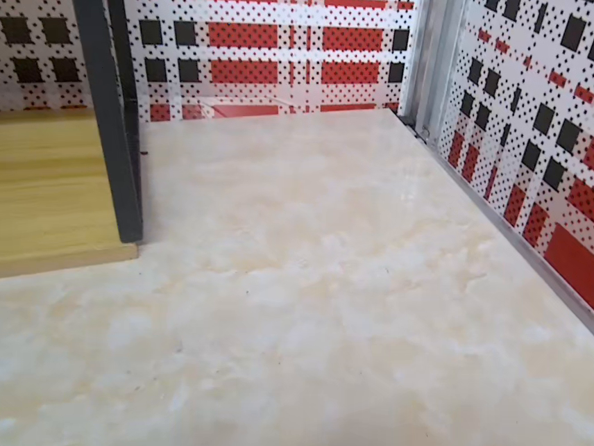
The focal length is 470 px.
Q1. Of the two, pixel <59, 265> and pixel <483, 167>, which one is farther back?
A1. pixel <483, 167>

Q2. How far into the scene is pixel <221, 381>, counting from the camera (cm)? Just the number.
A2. 25.3

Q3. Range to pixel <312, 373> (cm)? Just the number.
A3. 25.9

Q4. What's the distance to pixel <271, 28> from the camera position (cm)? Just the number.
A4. 48.5

